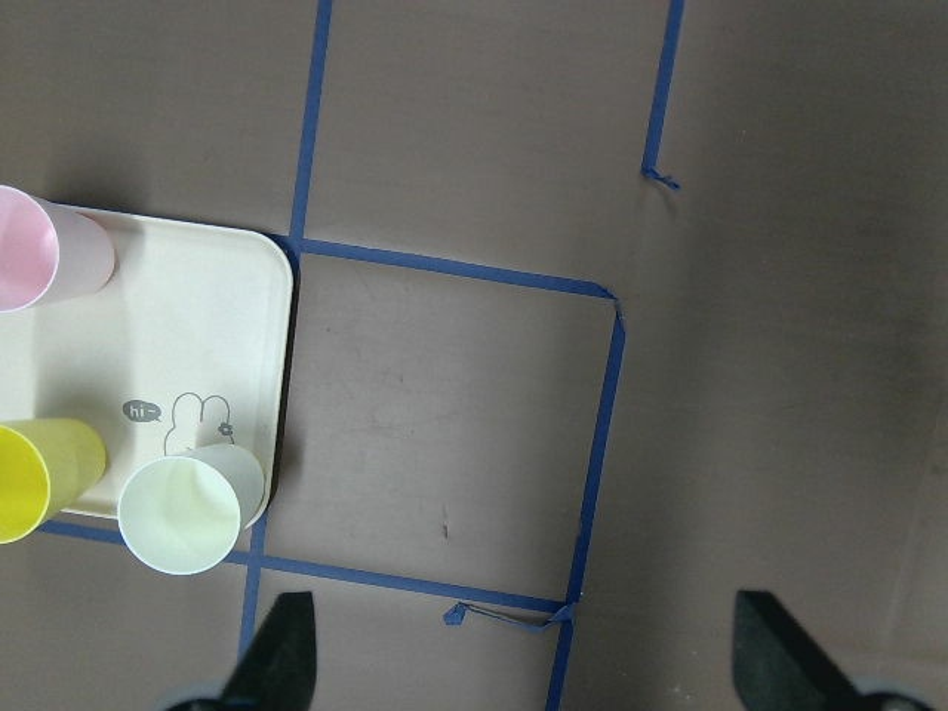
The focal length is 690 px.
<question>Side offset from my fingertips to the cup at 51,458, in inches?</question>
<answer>11.2 inches to the left</answer>
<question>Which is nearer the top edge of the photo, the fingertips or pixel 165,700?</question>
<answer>The fingertips</answer>
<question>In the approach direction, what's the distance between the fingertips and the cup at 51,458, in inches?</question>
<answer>Around 10.6 inches</answer>
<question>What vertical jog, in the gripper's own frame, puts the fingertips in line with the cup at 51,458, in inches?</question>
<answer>1.5 inches down</answer>
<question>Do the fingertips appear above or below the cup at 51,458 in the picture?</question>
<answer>Below</answer>
